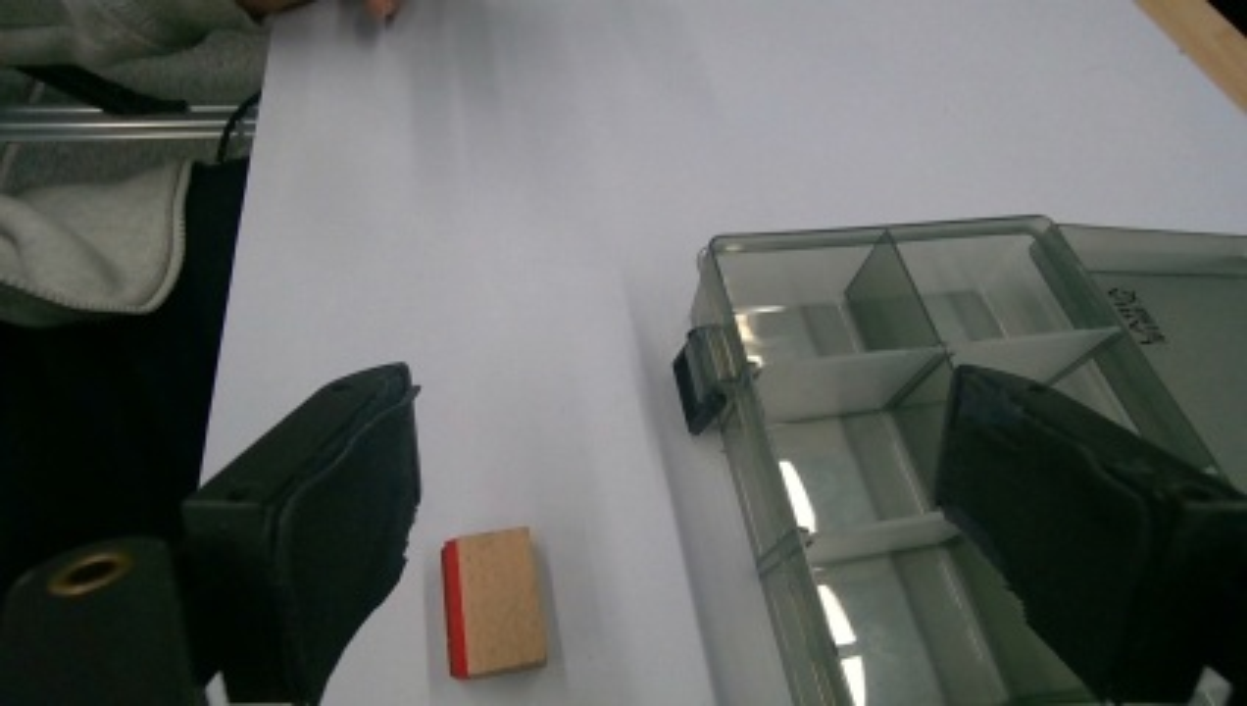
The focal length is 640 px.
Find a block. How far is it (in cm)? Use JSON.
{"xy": [495, 601], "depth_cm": 16.9}
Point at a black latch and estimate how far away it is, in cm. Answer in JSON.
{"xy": [698, 380], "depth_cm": 20.0}
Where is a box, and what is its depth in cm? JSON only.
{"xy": [866, 398], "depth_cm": 21.4}
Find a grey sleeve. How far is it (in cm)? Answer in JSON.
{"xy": [89, 222], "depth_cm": 32.2}
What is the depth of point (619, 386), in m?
0.22
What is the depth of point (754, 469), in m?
0.18
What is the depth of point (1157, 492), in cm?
6.2
